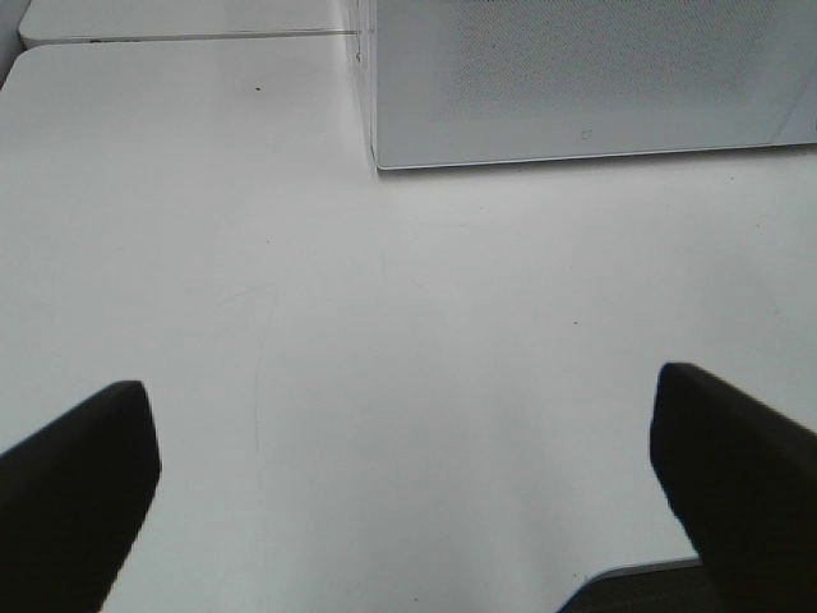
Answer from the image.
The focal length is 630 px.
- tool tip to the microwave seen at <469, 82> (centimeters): 40
